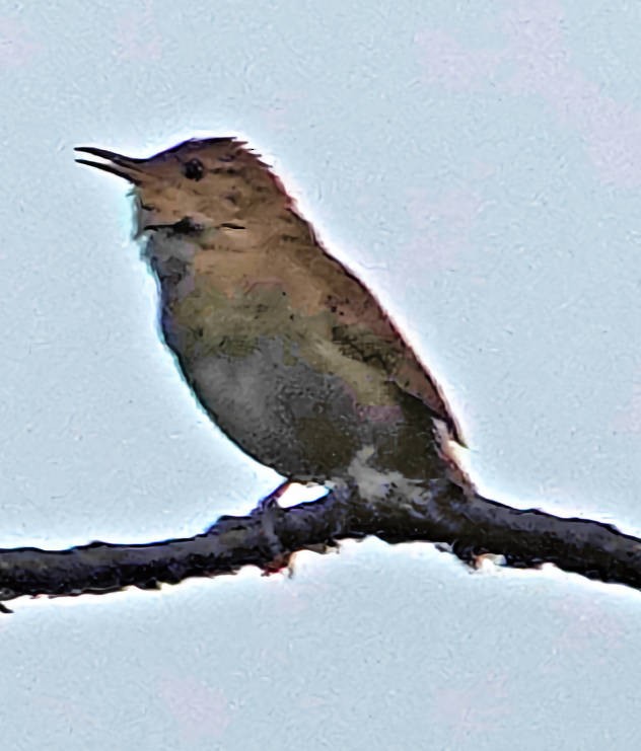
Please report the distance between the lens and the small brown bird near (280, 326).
21 inches
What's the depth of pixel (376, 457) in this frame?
20 inches
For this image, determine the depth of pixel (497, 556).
18 inches
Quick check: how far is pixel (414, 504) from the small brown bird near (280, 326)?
2 inches
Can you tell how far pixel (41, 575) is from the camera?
18 inches
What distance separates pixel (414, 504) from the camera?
20 inches
